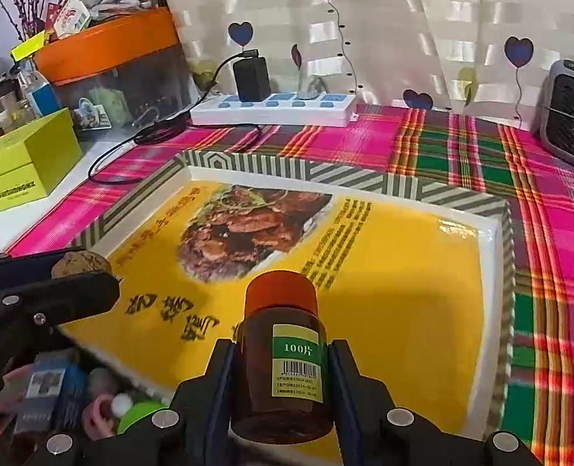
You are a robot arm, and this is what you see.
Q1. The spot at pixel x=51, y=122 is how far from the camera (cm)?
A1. 45.6 centimeters

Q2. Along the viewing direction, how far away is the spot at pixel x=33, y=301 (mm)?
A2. 107 millimeters

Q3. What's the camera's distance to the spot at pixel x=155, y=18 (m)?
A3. 0.483 meters

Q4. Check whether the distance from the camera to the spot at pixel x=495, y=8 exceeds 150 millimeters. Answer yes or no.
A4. Yes

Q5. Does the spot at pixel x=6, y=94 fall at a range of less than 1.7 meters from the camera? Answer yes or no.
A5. Yes

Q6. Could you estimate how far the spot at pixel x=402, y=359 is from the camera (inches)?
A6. 7.3 inches

